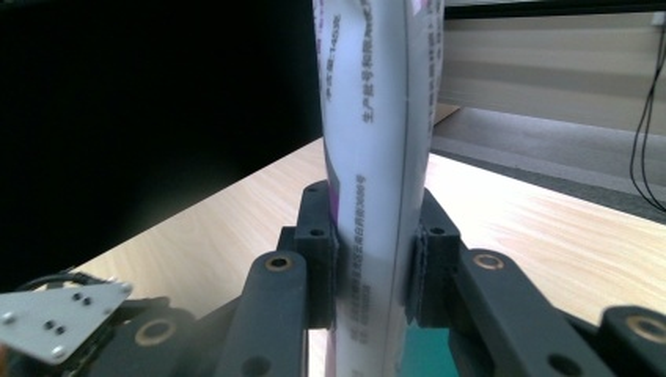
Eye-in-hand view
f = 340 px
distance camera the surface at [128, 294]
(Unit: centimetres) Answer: Roughly 24.5 centimetres from the viewpoint.
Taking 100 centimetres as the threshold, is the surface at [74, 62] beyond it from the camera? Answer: No
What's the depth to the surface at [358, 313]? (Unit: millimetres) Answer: 84 millimetres.
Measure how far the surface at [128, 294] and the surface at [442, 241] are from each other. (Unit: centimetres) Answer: Roughly 25.0 centimetres in a straight line.
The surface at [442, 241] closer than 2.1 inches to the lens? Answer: No
